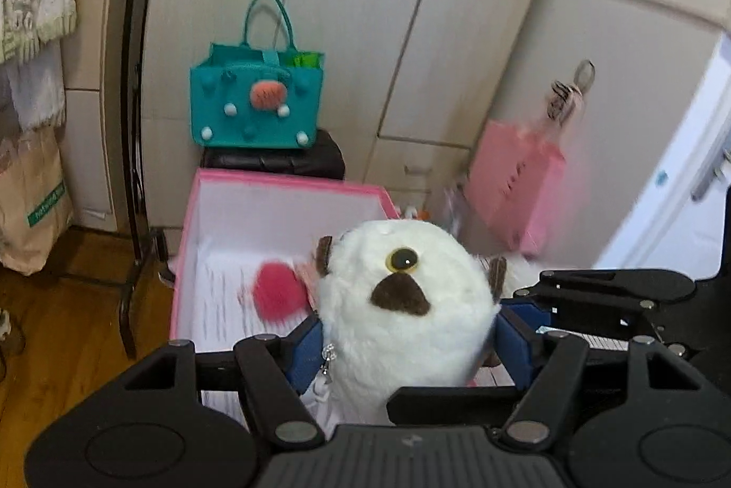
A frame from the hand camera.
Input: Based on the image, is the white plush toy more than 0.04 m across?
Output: yes
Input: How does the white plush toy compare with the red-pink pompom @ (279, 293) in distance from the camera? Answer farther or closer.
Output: closer
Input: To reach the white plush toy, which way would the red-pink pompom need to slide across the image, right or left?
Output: right
